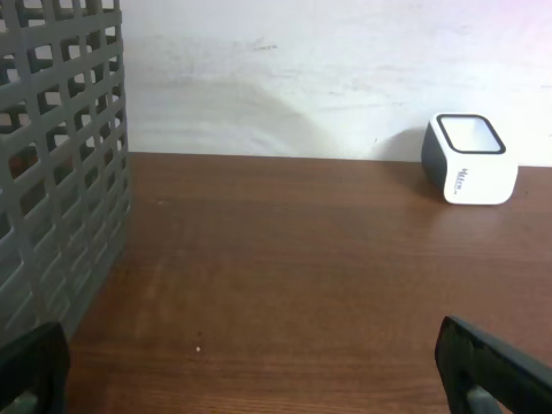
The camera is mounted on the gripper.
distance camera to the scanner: 48.9 cm
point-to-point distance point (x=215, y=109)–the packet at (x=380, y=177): not in this picture
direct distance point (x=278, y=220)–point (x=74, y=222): 25.7 cm
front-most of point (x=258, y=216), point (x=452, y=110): point (x=258, y=216)
